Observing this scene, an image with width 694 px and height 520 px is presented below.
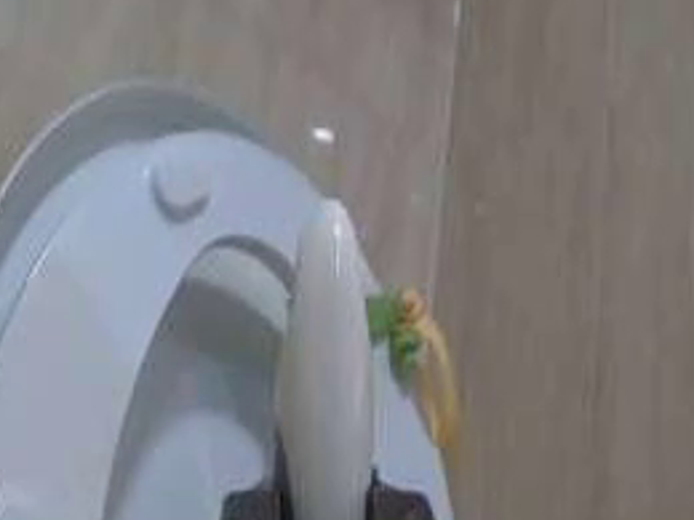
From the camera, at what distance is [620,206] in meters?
1.000

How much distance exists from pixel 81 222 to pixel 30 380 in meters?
0.082

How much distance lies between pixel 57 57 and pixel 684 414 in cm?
69.1

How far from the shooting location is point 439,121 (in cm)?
124.5

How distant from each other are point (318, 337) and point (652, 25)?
3.030 ft

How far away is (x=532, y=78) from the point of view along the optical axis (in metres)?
1.151

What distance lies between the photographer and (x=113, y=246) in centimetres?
51.9

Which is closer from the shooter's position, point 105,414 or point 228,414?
point 105,414

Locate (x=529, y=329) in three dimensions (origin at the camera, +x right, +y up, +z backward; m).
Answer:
(0.216, -0.062, -1.058)

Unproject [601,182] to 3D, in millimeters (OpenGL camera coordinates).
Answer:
(293, 68, -1027)

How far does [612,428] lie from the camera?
0.942 meters

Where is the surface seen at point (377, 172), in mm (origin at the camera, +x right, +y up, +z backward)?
(36, 88, -1158)

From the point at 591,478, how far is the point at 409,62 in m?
0.498

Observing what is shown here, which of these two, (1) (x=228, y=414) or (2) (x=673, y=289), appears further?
(2) (x=673, y=289)

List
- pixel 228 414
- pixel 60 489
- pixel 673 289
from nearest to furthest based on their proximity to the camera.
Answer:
1. pixel 60 489
2. pixel 228 414
3. pixel 673 289

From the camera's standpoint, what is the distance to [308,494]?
0.609 ft

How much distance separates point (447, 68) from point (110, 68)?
535 millimetres

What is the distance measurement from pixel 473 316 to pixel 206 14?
445mm

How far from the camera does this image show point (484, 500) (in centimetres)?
105.2

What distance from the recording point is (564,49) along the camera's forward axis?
111.6 cm

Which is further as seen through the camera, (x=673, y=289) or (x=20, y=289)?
(x=673, y=289)

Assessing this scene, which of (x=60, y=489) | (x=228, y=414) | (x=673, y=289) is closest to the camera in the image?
(x=60, y=489)

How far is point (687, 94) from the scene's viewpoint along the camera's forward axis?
963mm
